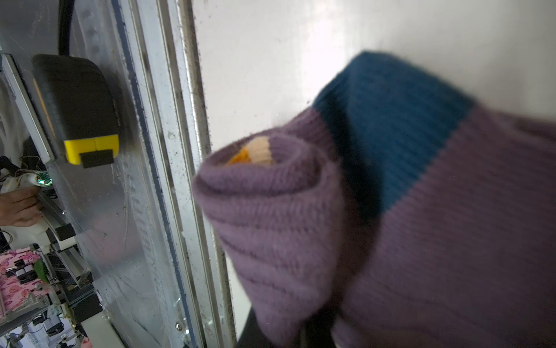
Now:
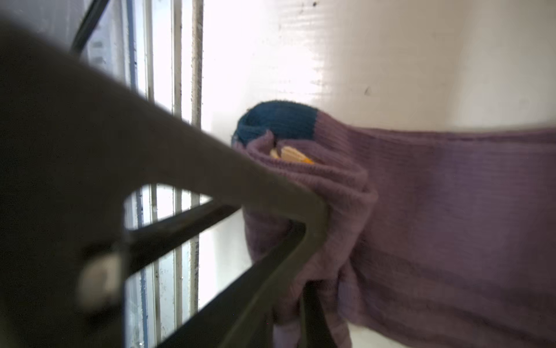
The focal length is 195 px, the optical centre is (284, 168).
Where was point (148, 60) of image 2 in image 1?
[134, 15]
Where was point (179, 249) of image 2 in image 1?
[202, 230]
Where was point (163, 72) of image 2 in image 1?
[152, 24]
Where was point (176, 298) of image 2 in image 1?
[208, 279]
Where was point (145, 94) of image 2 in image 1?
[140, 59]
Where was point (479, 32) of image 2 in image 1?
out of view
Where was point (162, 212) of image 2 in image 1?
[181, 192]
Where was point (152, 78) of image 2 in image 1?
[142, 37]
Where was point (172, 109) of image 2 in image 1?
[169, 70]
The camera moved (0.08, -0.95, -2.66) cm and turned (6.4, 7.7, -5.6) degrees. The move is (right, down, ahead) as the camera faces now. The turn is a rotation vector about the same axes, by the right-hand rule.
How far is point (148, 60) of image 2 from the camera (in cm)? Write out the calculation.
Match in image 1: (134, 15)
Lens distortion: small, but non-square pixels can throw off triangulation
Estimated depth ≈ 14.0 cm
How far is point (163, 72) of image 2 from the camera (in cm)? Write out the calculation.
Match in image 1: (152, 24)
Lens distortion: small, but non-square pixels can throw off triangulation
Estimated depth ≈ 13.5 cm
